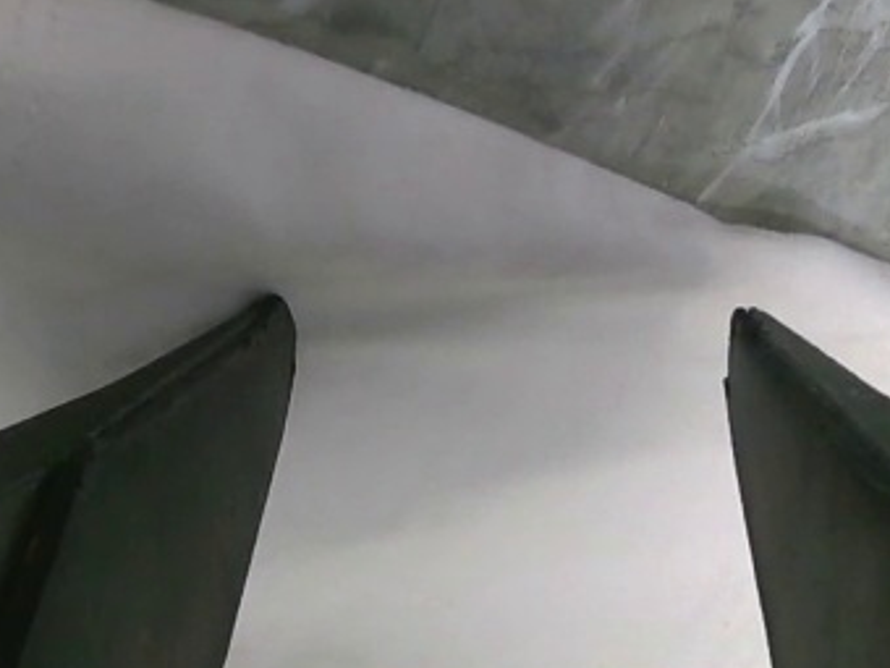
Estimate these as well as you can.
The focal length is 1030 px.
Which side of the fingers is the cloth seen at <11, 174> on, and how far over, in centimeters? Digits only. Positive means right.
-6.0
